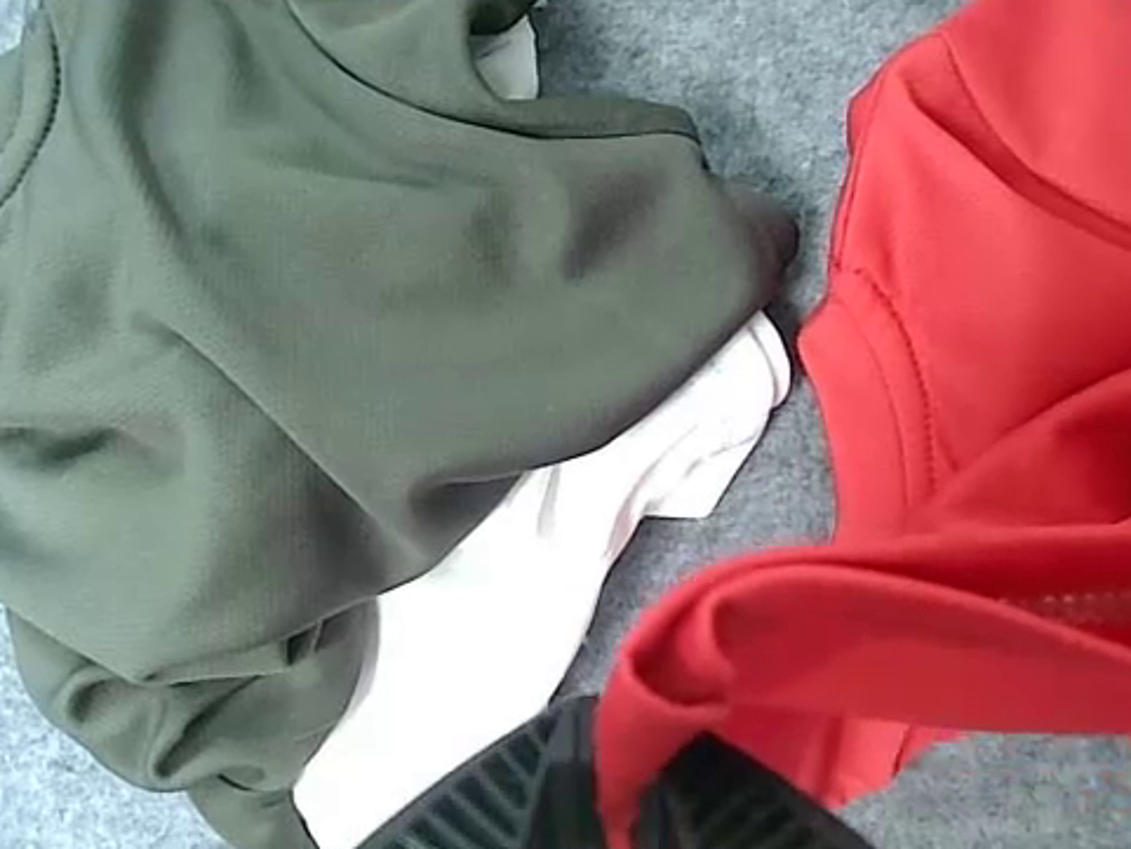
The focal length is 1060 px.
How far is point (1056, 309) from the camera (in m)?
0.229
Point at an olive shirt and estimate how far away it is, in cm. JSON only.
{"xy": [304, 335], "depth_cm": 21.1}
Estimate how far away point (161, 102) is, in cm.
22.6
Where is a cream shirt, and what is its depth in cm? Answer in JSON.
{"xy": [525, 619], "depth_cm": 23.9}
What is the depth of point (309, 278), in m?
0.216
